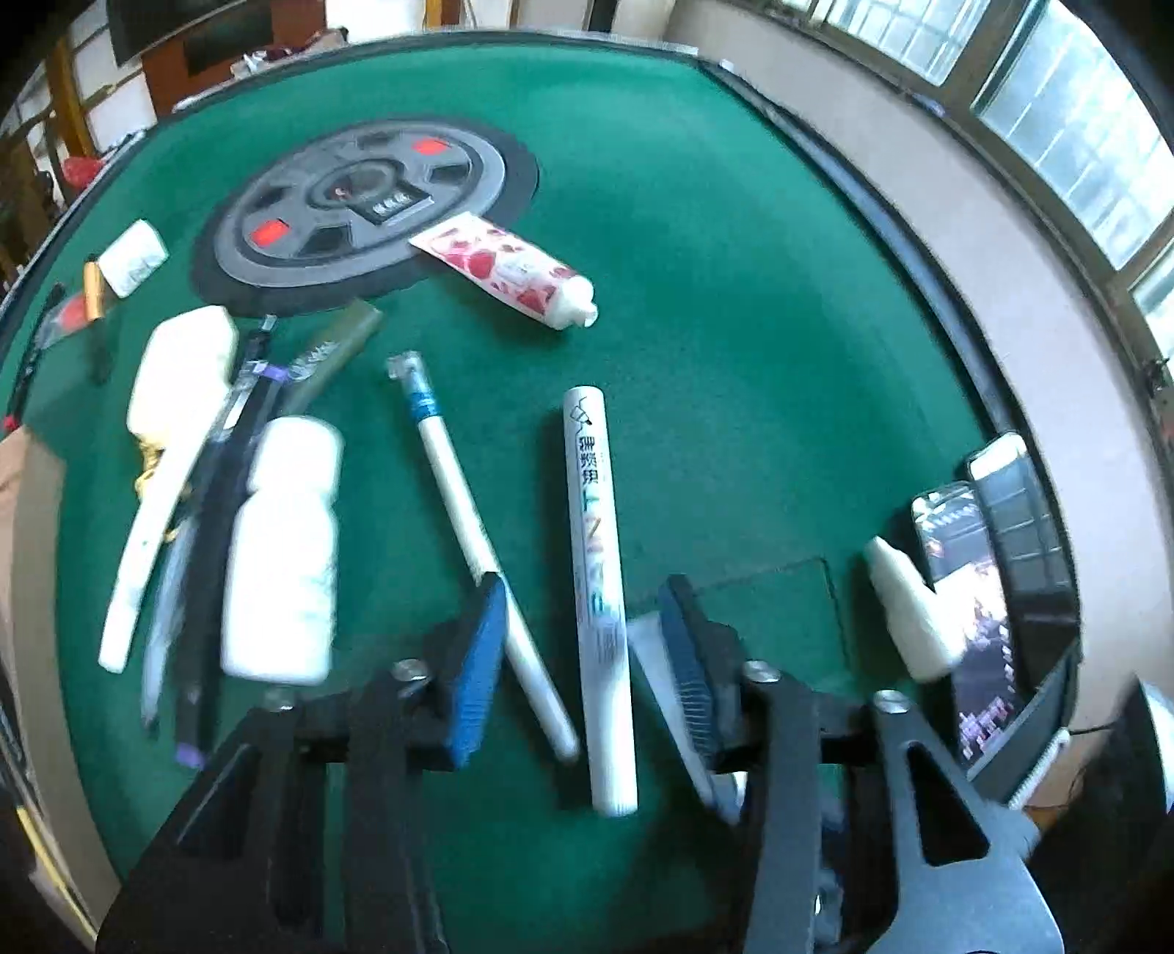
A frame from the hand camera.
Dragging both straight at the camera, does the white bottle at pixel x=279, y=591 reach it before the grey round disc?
Yes.
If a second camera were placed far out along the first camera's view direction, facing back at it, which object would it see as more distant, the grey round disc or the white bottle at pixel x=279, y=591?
The white bottle.
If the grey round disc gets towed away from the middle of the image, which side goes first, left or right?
Left.
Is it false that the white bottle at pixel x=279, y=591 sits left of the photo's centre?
No.
